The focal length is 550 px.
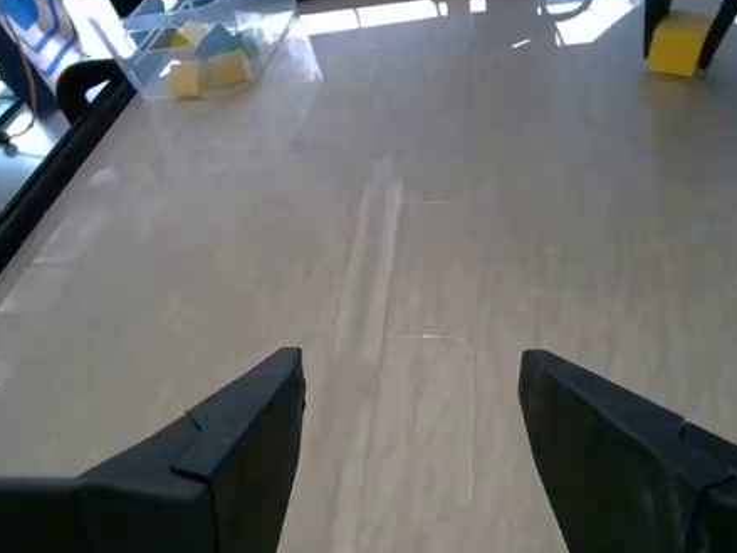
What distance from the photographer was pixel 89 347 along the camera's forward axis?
0.32 meters

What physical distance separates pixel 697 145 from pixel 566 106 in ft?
0.29

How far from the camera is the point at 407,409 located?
0.845 ft

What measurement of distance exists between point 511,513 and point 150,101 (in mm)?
468

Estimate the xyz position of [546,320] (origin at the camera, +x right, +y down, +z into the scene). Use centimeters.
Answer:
(8.9, 2.2, 27.6)

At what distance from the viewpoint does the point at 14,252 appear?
1.286 ft

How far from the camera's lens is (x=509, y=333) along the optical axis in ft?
0.90

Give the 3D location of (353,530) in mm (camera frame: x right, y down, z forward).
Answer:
(-7, 106, 226)

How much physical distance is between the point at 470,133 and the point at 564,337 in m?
0.18

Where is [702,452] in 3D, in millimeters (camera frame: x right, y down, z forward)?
(40, 21, 66)

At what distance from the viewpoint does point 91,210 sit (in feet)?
1.34

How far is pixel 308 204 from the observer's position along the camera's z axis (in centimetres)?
36.8

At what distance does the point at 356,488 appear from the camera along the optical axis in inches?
9.32

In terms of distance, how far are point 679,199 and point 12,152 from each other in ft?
8.81

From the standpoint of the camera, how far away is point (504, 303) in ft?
0.94

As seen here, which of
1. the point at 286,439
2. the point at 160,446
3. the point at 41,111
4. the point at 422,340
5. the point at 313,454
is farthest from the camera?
the point at 41,111

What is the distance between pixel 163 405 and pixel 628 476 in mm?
259

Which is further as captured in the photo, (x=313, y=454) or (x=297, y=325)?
(x=297, y=325)

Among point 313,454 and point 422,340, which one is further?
point 422,340

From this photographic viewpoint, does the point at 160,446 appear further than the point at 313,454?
No

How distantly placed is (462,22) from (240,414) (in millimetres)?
494

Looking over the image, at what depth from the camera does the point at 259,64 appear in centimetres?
49.4

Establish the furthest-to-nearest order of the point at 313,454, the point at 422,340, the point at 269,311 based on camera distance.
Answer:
the point at 269,311 > the point at 422,340 > the point at 313,454
